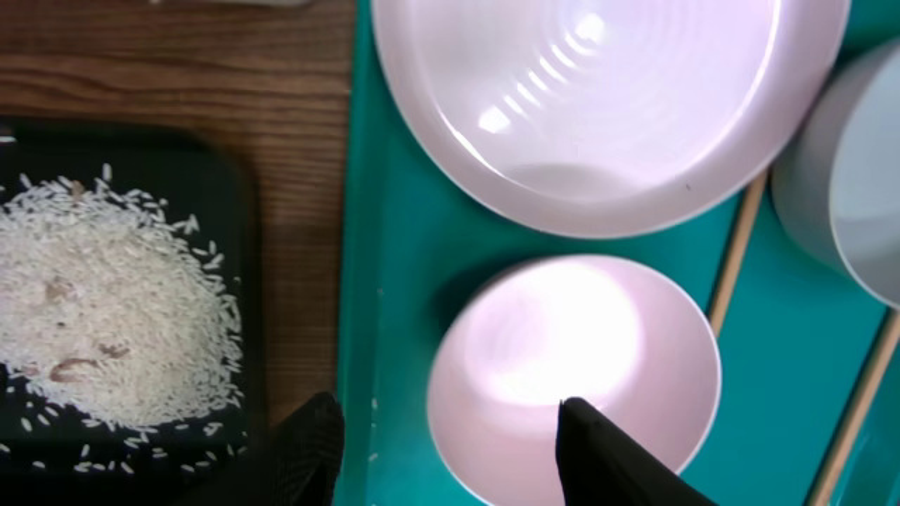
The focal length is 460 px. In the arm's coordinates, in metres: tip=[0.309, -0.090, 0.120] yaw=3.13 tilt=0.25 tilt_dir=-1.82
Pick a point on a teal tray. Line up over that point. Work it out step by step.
Teal tray: pixel (429, 245)
Spot straight below the gripper: (433, 270)
Gap right in the picture ≈ -0.002 m
Gap up in the picture ≈ 0.013 m
Picture right, in the arm's axes = (cos(yaw), sin(yaw)) = (cos(3.13), sin(3.13)) = (-1.000, 0.012)
Picture up, in the arm's axes = (-sin(yaw), cos(yaw)) = (-0.012, -1.000)
Move = gap right · picture right + gap up · picture up = -0.002 · (-1.000, 0.012) + 0.013 · (-0.012, -1.000) = (0.002, -0.013) m
Goal = tip + move = (0.309, -0.090) + (0.002, -0.013) = (0.311, -0.103) m
Length of the move = √(0.002² + (-0.013)²) = 0.013 m
Lined up already (within 0.02 m)? 0.013 < 0.02, so yes
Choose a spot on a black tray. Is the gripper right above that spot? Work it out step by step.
Black tray: pixel (163, 162)
Spot straight below the gripper: (433, 270)
Gap right in the picture ≈ -0.118 m
Gap up in the picture ≈ 0.050 m
Picture right, in the arm's axes = (cos(yaw), sin(yaw)) = (cos(3.13), sin(3.13)) = (-1.000, 0.012)
Picture up, in the arm's axes = (-sin(yaw), cos(yaw)) = (-0.012, -1.000)
Move = gap right · picture right + gap up · picture up = -0.118 · (-1.000, 0.012) + 0.050 · (-0.012, -1.000) = (0.117, -0.051) m
Goal = tip + move = (0.309, -0.090) + (0.117, -0.051) = (0.426, -0.141) m
Length of the move = √(0.117² + (-0.051)²) = 0.128 m
Lined up (within 0.02 m)? 0.128 ≥ 0.02, so no
